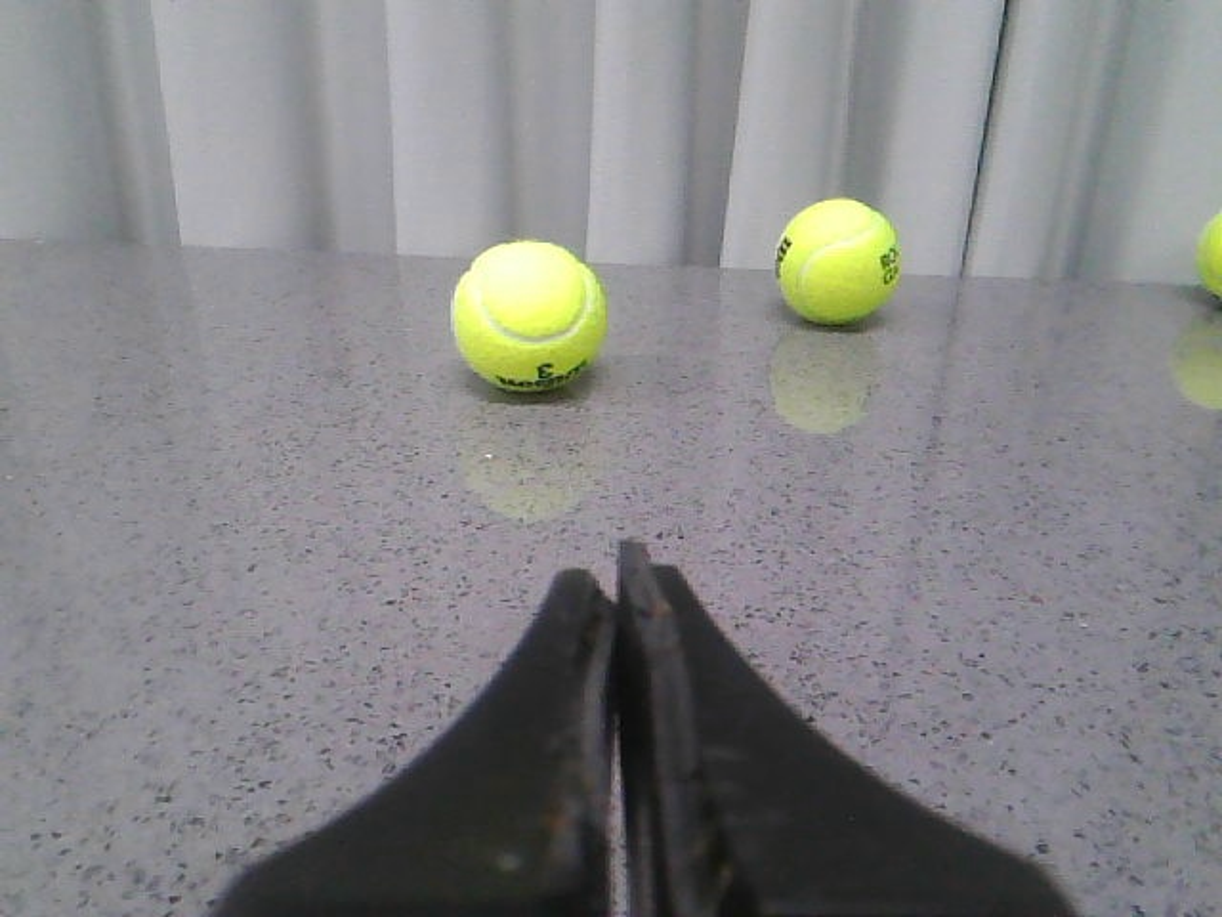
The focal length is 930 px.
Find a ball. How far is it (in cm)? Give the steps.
Pixel: (837, 249)
Edges: (837, 199), (837, 323)
Span in the image = 323 − 199 = 124 px
Physical span ≈ 6.4 cm
Depth = focal length × physical span ÷ span in the image = 930 × 6.4 ÷ 124 = 48.0 cm
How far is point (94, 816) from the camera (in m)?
0.190
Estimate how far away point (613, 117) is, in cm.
58.5
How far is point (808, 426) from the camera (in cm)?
37.9
